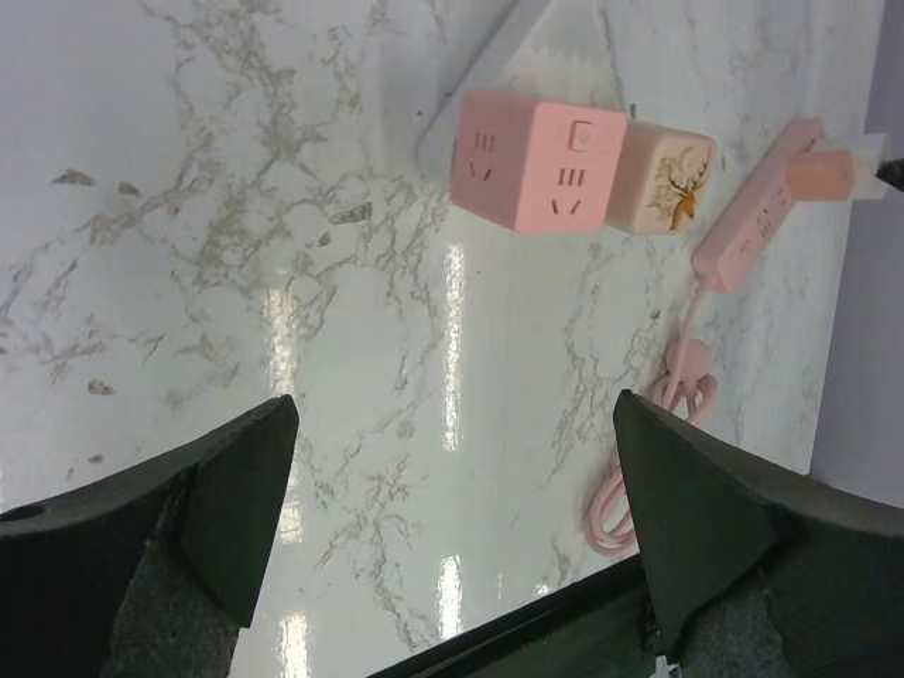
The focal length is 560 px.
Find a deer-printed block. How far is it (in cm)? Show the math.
Location: (667, 163)
Endpoints: (649, 234), (674, 129)
Size in the image = √((674 − 649)² + (234 − 129)²) = 108 px
Physical size ≈ 5.6 cm
Depth = focal length × physical size / size in the image = 560 × 5.6 / 108 = 29.0 cm
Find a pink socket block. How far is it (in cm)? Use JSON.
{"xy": [534, 161], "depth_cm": 24.7}
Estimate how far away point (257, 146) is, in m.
0.269
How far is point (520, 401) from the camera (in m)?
0.398
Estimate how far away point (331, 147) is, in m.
0.289
